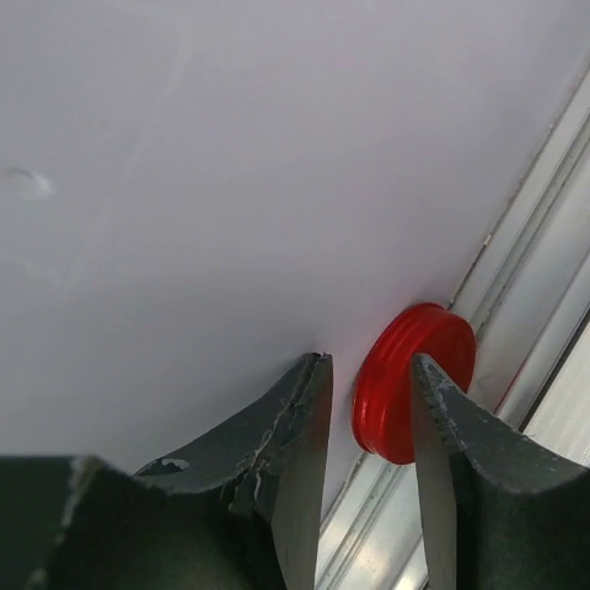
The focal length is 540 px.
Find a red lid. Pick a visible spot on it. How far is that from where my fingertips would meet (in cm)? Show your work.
Where the fingertips would meet: pixel (369, 367), depth ≈ 14.9 cm
Red lid: pixel (427, 331), depth ≈ 16.8 cm
Forward = object depth − fingertip depth = 16.8 − 14.9 = 1.9 cm
Right of the fingertips ≈ 1.8 cm
Down from the fingertips ≈ -0.9 cm
Distance = √(forward² + right² + down²) = √(1.9² + 1.8² + (-0.9)²) = 2.8 cm
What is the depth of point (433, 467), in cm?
8.9
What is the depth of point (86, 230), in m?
0.081
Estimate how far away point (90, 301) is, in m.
0.088
